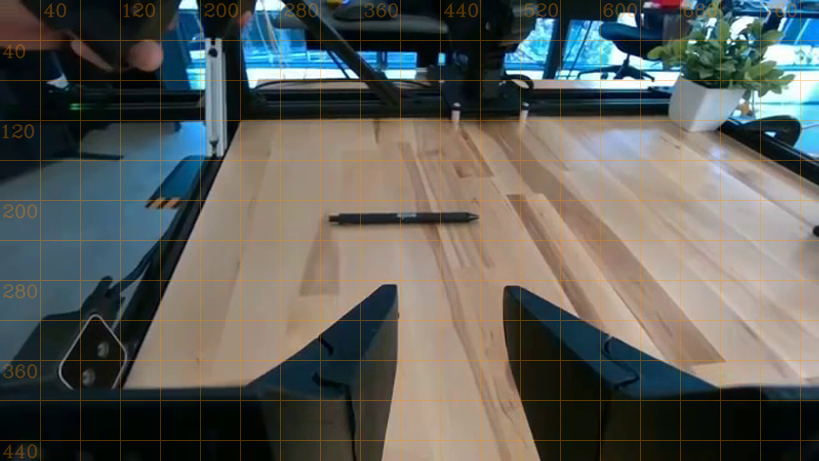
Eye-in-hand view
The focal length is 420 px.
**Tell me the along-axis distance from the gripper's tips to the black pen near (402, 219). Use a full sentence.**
Only counting the approach direction, the black pen near (402, 219) is forward of the fingertip plane by 28.7 centimetres.

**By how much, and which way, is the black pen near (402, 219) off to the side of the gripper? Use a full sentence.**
I need to move sideways to line up with the black pen near (402, 219), and the move is 2.5 centimetres to the left.

